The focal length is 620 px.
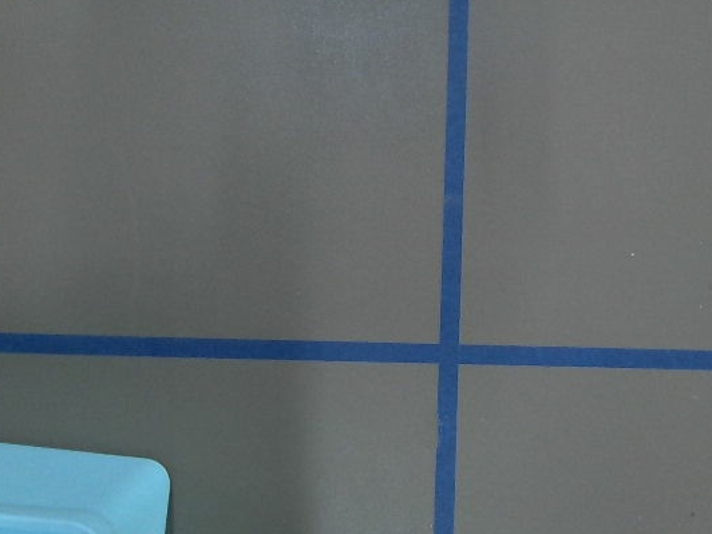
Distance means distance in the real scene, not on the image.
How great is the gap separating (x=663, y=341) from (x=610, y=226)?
0.213 feet

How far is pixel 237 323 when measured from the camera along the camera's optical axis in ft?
1.038

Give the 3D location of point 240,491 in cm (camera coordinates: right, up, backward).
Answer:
(-5.9, -11.4, -31.5)

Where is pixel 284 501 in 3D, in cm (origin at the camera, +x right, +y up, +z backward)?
(-3.6, -11.9, -31.5)

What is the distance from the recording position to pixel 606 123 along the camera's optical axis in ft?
1.037

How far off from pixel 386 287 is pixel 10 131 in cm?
20.8

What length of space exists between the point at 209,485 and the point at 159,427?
0.126 feet

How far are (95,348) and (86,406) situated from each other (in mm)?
29

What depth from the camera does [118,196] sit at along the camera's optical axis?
317 millimetres

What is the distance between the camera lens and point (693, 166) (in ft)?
1.035

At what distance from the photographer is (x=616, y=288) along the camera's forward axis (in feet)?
1.035

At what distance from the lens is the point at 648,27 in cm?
31.6

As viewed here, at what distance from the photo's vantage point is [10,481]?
0.832 feet

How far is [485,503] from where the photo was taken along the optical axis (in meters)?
0.315

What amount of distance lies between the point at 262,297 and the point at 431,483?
12.8 cm

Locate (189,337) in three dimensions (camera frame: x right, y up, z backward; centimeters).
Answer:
(-8.5, -3.6, -31.6)

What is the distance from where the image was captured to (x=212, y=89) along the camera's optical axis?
317 millimetres
